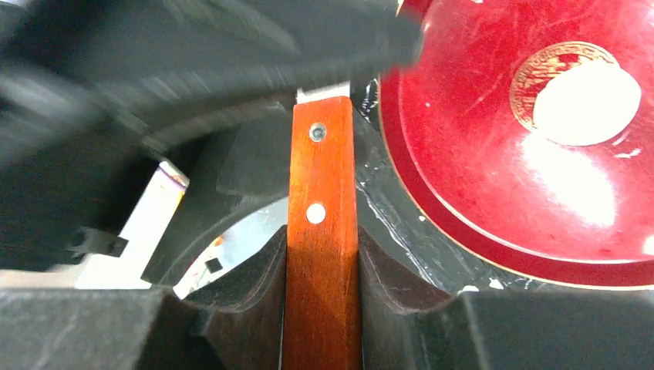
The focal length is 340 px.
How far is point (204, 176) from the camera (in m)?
0.162
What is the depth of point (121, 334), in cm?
3.1
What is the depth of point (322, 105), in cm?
12.2
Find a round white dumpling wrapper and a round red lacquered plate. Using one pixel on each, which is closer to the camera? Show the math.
Round white dumpling wrapper: at (587, 104), depth ≈ 24.1 cm
Round red lacquered plate: at (541, 203), depth ≈ 28.1 cm
Comparison: 24.1 < 28.1
Closer to the camera: round white dumpling wrapper
